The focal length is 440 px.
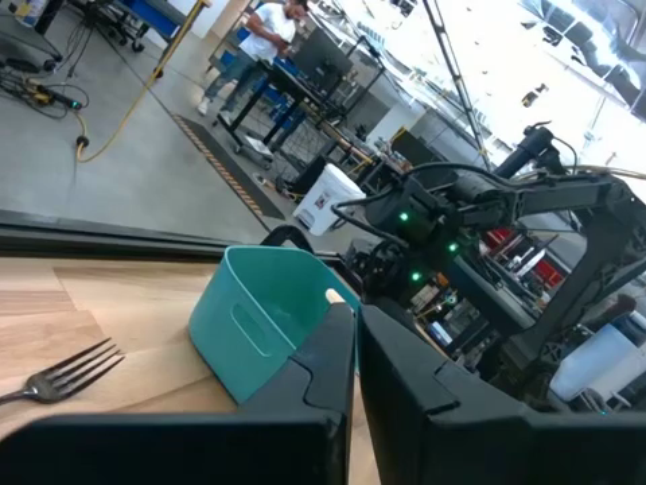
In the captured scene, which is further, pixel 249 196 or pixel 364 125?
pixel 364 125

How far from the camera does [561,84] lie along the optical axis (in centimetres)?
418.4

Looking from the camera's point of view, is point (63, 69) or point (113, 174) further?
point (63, 69)

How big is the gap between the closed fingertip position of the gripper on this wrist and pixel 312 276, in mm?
381

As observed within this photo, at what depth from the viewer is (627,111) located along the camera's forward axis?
3929mm

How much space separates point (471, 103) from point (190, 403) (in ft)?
15.82

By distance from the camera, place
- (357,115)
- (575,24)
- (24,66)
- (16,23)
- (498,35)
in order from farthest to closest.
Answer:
(357,115), (498,35), (575,24), (16,23), (24,66)

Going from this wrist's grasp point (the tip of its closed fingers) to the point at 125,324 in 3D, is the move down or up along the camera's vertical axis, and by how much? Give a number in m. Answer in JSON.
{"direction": "down", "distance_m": 0.042}

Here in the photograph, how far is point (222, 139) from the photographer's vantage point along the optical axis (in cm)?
456.5

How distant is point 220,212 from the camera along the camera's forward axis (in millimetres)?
3129

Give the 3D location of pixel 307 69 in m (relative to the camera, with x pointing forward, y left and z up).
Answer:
(4.348, 0.156, 1.721)

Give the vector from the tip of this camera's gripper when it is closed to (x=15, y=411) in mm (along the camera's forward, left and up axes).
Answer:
(114, 170, -69)

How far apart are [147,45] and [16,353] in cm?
547.8

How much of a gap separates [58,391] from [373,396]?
23.7 centimetres

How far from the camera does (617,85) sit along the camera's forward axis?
3.64 m

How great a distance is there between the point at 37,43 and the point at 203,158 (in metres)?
1.40

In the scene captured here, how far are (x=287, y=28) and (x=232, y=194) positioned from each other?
178.1 centimetres

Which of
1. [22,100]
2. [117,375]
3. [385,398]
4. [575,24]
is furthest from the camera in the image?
[575,24]

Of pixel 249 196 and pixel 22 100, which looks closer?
pixel 22 100

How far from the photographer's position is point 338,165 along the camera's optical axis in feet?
15.55

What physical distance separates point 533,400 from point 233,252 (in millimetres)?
567

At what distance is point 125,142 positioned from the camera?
115.64 inches

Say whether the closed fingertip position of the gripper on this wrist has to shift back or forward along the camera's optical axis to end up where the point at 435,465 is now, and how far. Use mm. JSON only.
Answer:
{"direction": "back", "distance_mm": 53}

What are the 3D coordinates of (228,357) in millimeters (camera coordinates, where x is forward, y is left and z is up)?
(340, 75, -90)

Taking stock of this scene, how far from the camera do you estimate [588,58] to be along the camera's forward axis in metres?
3.64

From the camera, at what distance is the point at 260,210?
12.121 ft

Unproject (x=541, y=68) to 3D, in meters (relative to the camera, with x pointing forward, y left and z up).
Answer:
(4.242, -2.117, 1.687)
